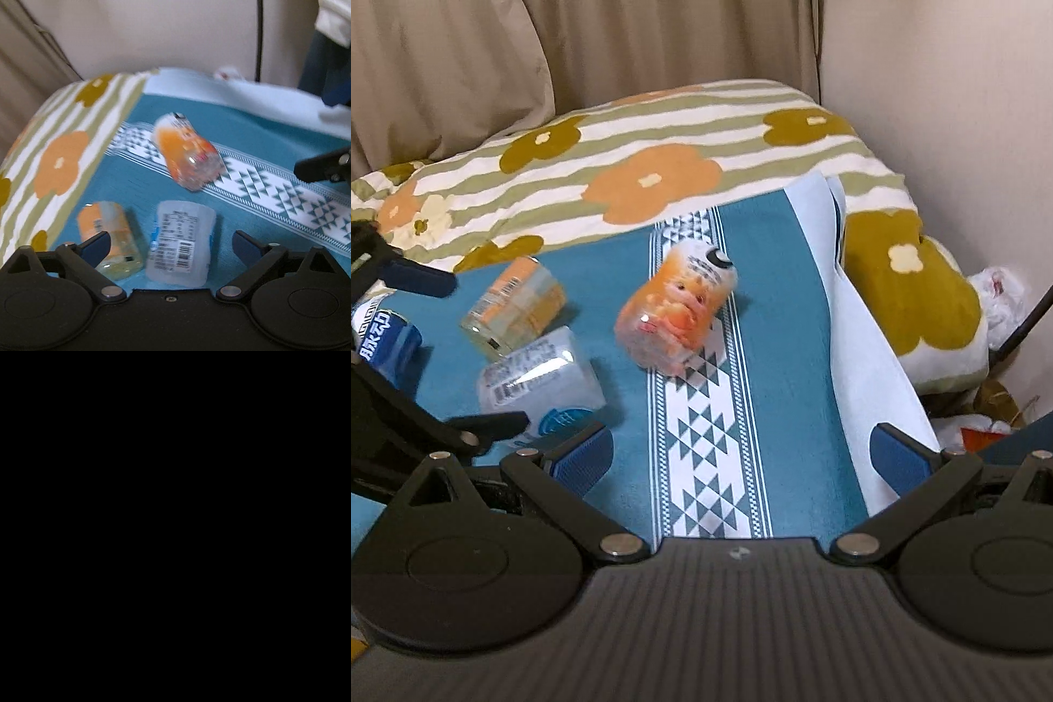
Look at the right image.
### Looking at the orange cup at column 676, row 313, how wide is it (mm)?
It's about 54 mm across.

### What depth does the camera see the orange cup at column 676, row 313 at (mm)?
Roughly 249 mm.

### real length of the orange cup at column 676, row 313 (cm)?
It's 9.8 cm long.

